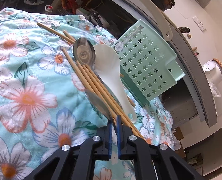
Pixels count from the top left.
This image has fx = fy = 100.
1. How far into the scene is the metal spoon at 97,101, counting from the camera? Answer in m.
0.105 m
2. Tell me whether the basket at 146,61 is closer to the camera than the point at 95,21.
yes
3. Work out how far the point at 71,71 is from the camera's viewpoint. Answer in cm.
14.1 cm
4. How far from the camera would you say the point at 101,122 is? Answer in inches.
5.2 in
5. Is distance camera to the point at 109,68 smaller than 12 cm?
no
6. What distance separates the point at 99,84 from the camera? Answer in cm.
16.8 cm
